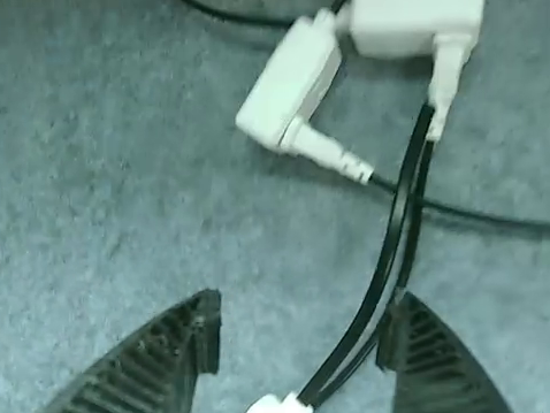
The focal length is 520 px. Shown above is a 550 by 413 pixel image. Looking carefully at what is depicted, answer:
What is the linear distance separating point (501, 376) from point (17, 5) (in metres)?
0.321

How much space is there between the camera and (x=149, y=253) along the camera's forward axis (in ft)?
0.832

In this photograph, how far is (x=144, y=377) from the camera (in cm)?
9.6

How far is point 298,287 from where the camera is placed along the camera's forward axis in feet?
0.754

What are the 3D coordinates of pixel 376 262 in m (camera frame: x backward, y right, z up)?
(-0.222, 0.043, -0.024)

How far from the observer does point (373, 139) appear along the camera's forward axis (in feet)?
0.760

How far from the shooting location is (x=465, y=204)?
217 millimetres

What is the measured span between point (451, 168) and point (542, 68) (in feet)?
0.177

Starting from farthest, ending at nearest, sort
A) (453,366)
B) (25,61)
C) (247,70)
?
(25,61)
(247,70)
(453,366)

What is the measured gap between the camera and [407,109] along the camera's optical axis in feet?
0.753

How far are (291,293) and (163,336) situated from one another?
0.415ft

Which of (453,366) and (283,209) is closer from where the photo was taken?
(453,366)

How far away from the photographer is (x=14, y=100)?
29.6 centimetres

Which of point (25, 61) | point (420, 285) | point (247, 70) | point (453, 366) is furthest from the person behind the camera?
point (25, 61)

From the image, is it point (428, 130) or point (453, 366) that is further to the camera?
point (428, 130)

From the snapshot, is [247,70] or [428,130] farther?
[247,70]

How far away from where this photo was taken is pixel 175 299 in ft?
0.803

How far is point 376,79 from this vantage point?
236 mm

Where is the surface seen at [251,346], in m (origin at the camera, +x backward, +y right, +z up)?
(-0.231, -0.011, -0.063)

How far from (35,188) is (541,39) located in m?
0.256

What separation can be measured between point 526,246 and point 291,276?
0.096 meters

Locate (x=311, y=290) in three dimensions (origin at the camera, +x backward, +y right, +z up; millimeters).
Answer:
(-228, 16, -37)

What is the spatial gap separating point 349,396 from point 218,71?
16.4cm
